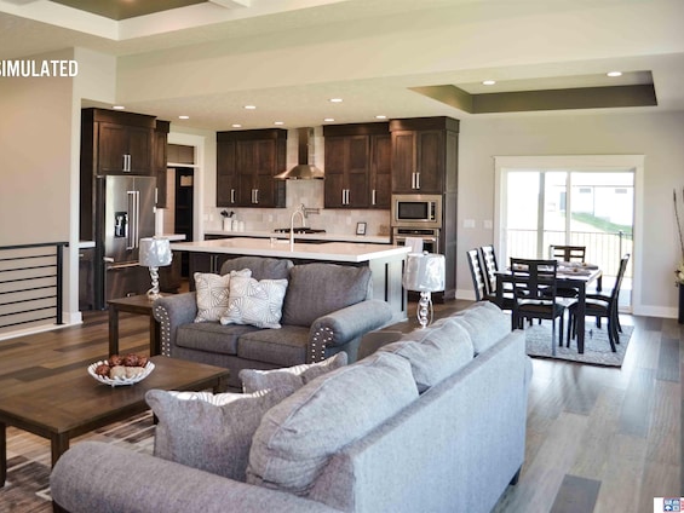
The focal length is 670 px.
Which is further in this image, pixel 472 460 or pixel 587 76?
pixel 587 76

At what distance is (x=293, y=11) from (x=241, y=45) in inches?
50.7

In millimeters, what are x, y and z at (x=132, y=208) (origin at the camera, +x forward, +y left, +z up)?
(8486, 2692, 614)

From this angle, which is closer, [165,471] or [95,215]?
[165,471]

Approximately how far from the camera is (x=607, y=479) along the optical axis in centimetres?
349

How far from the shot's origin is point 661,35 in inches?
197

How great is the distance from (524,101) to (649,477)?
6322 millimetres

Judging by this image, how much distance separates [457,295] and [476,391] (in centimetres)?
728

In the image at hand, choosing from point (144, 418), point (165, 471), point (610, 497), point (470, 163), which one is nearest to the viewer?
point (165, 471)

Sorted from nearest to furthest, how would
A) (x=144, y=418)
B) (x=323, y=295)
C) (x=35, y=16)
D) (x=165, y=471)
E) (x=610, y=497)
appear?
(x=165, y=471) < (x=610, y=497) < (x=144, y=418) < (x=323, y=295) < (x=35, y=16)

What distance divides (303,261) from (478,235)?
12.8ft

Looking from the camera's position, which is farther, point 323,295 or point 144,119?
point 144,119

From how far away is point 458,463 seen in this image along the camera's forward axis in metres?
2.45

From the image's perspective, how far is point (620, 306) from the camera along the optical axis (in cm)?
898

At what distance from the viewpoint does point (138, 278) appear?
28.4 ft

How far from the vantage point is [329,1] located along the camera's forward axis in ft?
17.6

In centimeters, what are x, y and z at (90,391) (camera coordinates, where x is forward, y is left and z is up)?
(328, 125, -67)

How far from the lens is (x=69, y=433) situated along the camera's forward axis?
2.83m

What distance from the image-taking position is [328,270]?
512 cm

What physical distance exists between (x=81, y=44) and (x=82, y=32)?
20.2 inches

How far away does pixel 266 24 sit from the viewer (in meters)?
6.11

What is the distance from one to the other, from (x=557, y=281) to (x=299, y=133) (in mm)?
5503

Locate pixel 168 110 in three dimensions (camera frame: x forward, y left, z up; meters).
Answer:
(8.41, 2.20, 1.85)
